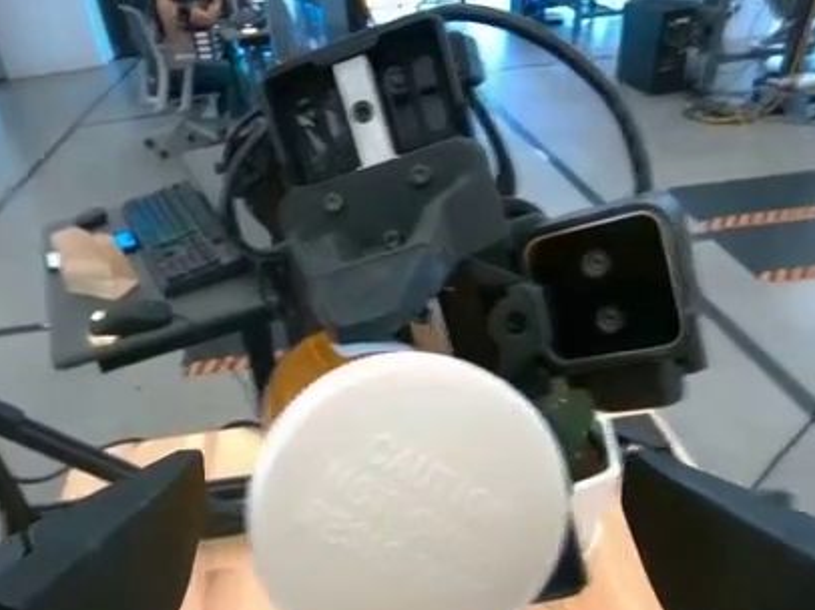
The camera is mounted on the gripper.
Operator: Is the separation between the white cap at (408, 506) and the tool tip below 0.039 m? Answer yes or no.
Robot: Yes
